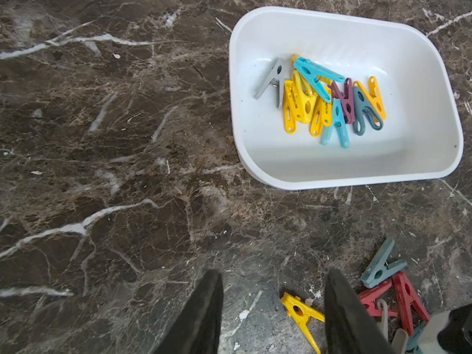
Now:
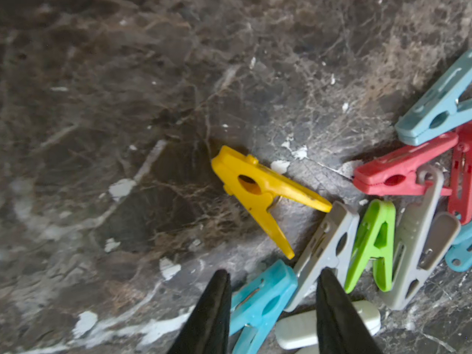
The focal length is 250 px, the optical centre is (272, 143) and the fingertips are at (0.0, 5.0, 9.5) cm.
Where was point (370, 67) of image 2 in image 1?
[343, 251]
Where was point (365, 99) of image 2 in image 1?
[343, 265]
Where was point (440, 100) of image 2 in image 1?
[376, 264]
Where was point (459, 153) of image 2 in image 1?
[397, 291]
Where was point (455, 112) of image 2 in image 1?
[385, 270]
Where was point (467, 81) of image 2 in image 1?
[387, 255]
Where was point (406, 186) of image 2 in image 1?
[371, 310]
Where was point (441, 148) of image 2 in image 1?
[384, 288]
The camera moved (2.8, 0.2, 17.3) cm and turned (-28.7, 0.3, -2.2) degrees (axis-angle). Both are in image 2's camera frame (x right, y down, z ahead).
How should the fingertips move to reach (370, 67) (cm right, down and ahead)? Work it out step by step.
Match in image 1: (343, 251)
Lens distortion: small, but non-square pixels can throw off triangulation
Depth ≈ 11.5 cm
Right of the camera ≈ 4.5 cm
Down from the camera ≈ -3.3 cm
From the fingertips = (right, down, depth) − fingertips = (4.5, -3.3, 11.5) − (0.0, 5.0, 9.5) = (4.5, -8.3, 2.0) cm
Would the fingertips close on that exact spot? no
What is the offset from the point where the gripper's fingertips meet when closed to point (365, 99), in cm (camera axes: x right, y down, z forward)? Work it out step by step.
Match in image 1: (343, 265)
Lens distortion: small, but non-square pixels can throw off triangulation
Depth ≈ 11.7 cm
Right of the camera ≈ 4.4 cm
Down from the camera ≈ -1.9 cm
From the fingertips = (right, down, depth) − fingertips = (4.4, -1.9, 11.7) − (0.0, 5.0, 9.5) = (4.4, -6.9, 2.2) cm
Would the fingertips close on that exact spot? no
